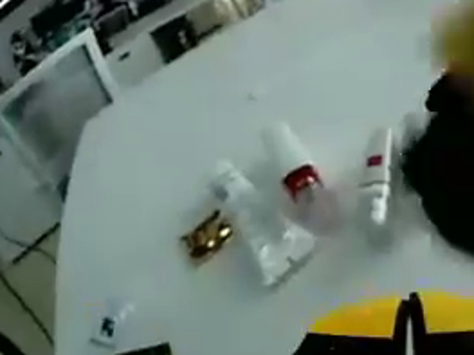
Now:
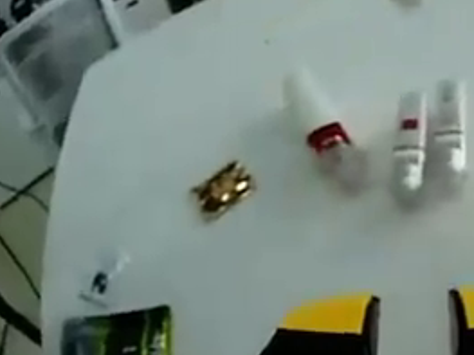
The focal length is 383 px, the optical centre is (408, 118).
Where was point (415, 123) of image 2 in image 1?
[379, 159]
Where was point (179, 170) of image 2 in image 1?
[169, 219]
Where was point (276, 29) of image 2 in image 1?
[257, 76]
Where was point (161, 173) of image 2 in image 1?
[156, 224]
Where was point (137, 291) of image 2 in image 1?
[141, 332]
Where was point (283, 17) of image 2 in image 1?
[263, 63]
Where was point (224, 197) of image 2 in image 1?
[210, 243]
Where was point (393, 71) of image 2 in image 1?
[364, 109]
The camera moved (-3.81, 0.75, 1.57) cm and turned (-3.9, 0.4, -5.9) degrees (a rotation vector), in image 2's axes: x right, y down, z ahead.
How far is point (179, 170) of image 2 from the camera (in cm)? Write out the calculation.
In image 1: (169, 219)
Lens distortion: too large to triangulate
Depth by eye ≈ 38.1 cm
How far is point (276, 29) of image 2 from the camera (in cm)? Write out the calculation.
In image 1: (257, 76)
Lens distortion: too large to triangulate
Depth by eye ≈ 65.1 cm
